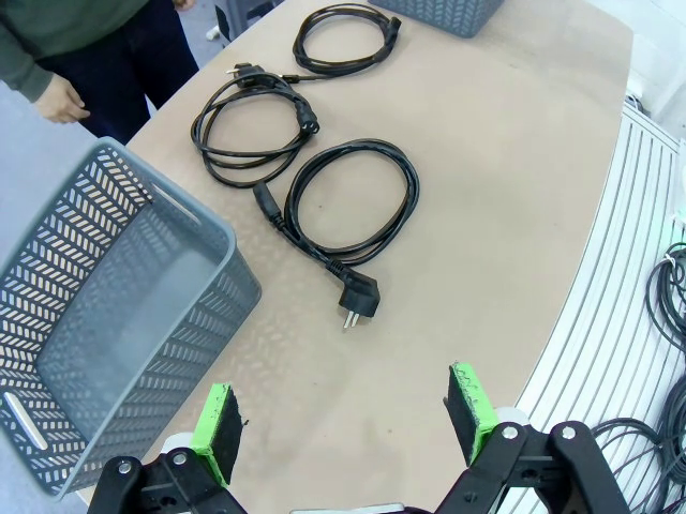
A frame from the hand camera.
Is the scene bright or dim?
Bright
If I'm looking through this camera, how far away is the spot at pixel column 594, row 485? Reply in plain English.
2.6 inches.
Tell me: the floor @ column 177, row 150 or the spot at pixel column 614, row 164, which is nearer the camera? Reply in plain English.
The floor @ column 177, row 150 sits closer.
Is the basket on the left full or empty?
The basket on the left looks empty.
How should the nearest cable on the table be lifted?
Grip the coiled bundle together
